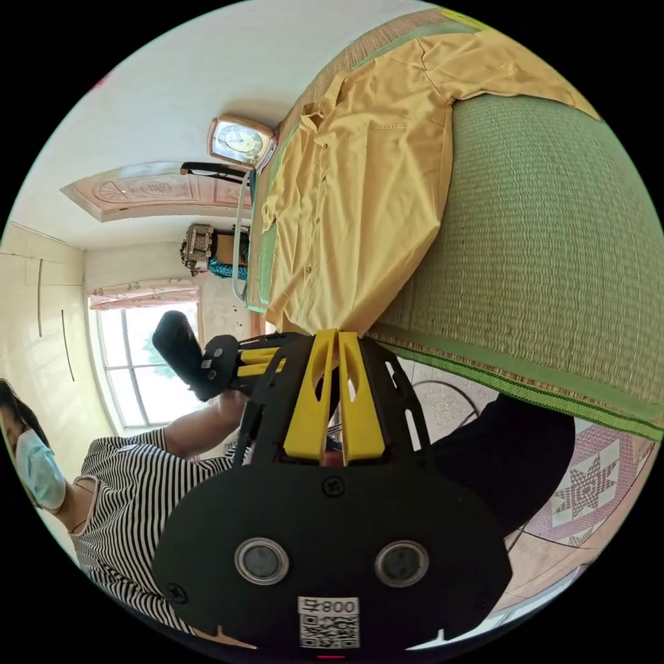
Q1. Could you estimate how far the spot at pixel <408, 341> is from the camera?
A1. 21.0 centimetres.

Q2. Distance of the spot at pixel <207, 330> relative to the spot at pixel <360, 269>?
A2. 294.4 centimetres.

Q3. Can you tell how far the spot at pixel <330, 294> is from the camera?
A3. 30.9 centimetres.

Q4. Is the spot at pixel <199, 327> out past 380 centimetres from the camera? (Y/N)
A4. N.

